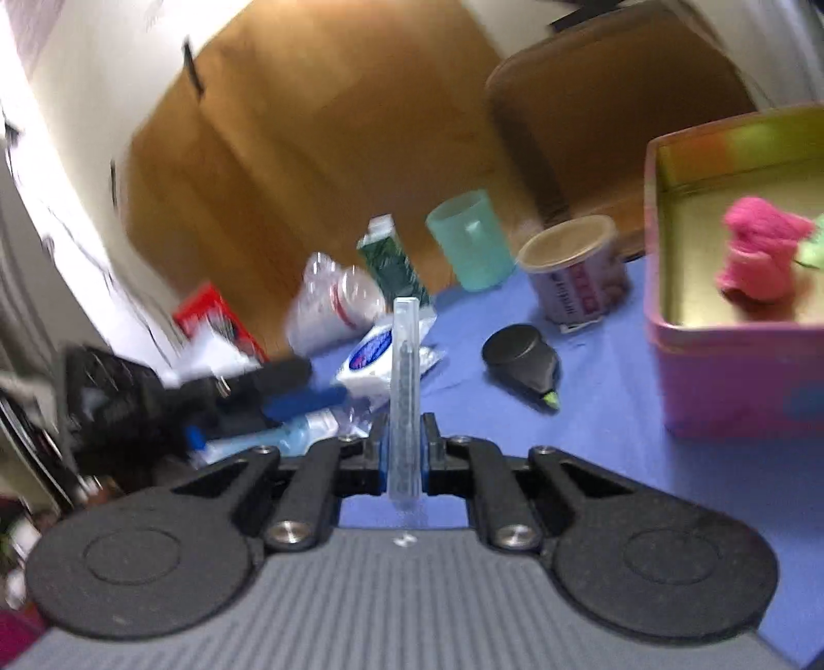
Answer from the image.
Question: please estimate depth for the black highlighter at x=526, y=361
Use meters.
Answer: Approximately 0.261 meters.

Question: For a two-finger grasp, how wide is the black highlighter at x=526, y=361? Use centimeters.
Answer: Approximately 4.5 centimeters.

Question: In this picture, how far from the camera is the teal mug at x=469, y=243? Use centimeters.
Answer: Approximately 41.4 centimeters.

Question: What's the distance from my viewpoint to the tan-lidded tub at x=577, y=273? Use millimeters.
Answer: Approximately 258 millimeters.

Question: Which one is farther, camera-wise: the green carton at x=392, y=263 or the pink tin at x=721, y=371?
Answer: The green carton.

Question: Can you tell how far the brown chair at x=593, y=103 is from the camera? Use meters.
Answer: Approximately 0.355 meters.

